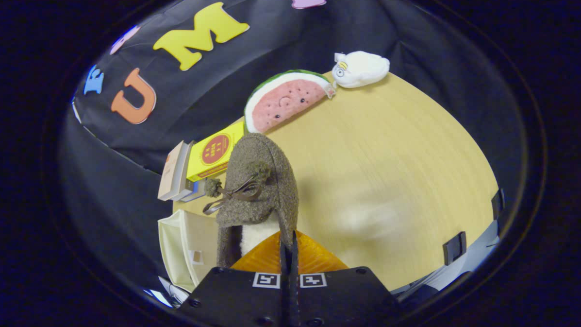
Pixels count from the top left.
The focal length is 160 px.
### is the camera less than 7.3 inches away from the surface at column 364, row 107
no

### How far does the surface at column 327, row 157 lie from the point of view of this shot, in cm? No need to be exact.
Maybe 37 centimeters.

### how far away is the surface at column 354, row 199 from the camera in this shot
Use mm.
Looks like 288 millimeters.

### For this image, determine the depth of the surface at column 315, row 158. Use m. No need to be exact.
Close to 0.38 meters.

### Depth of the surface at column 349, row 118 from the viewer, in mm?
About 392 millimeters from the camera.

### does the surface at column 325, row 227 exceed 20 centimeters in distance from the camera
yes

